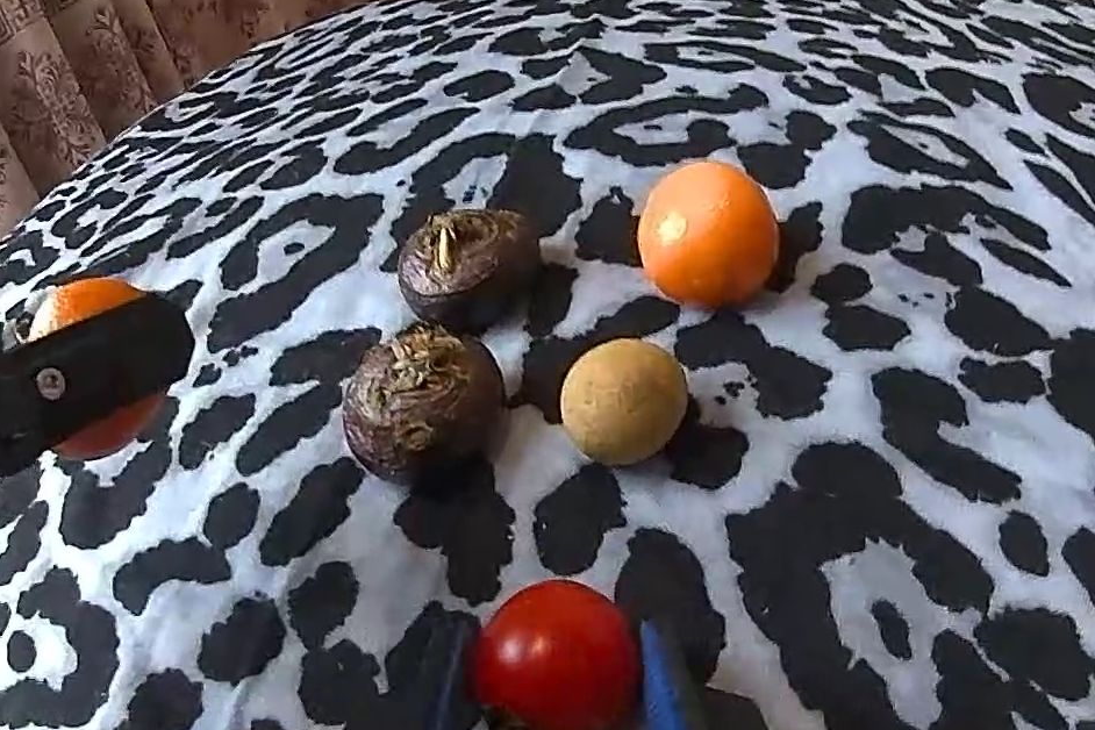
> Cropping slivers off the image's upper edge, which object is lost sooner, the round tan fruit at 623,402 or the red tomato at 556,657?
The round tan fruit.
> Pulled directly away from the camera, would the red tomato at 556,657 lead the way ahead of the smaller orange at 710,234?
No.
